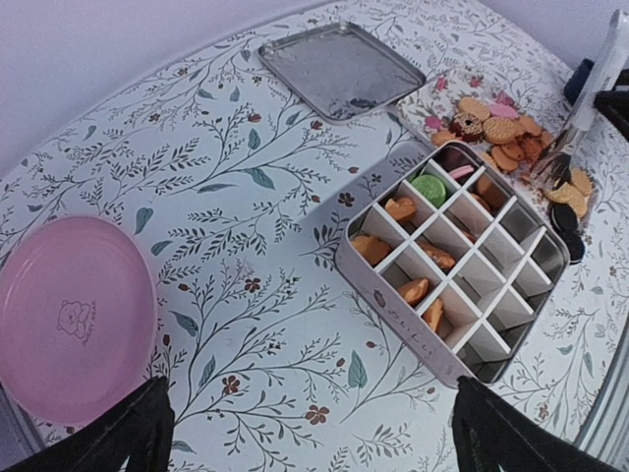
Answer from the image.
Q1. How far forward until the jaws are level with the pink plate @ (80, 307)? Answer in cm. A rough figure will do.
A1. 14

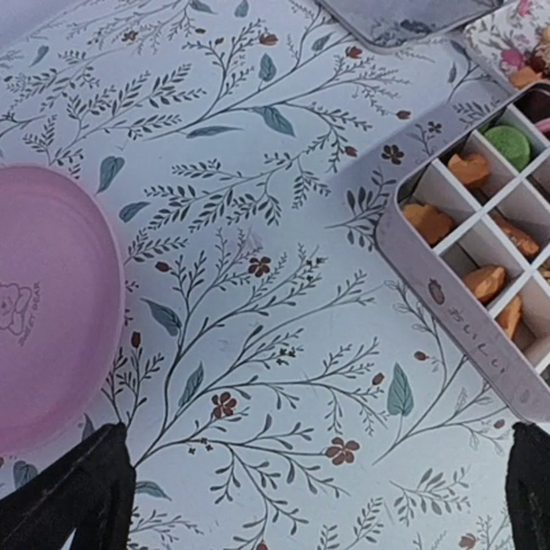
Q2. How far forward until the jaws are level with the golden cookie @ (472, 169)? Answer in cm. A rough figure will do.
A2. 20

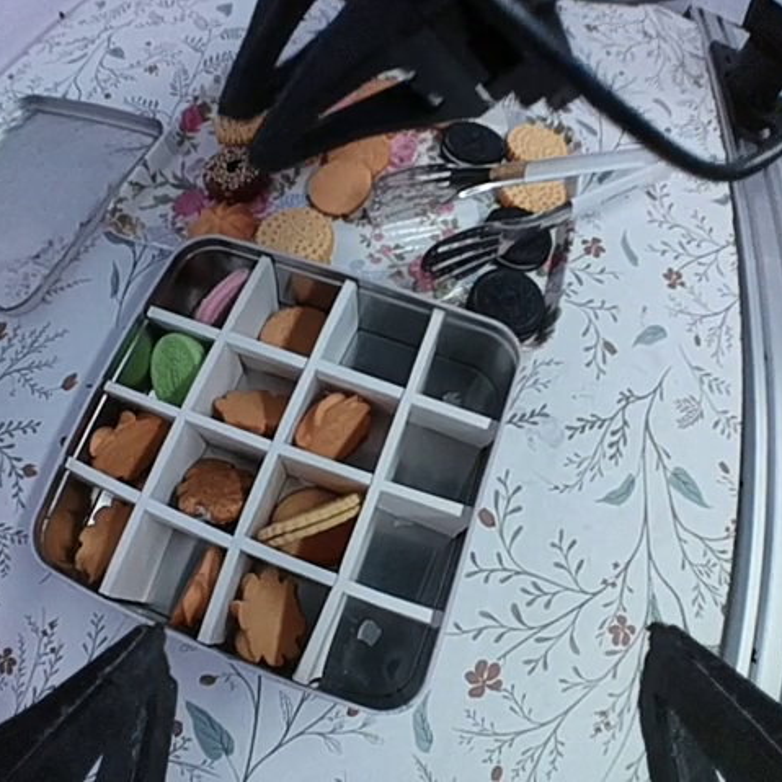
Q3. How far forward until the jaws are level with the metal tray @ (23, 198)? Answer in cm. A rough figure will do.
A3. 30

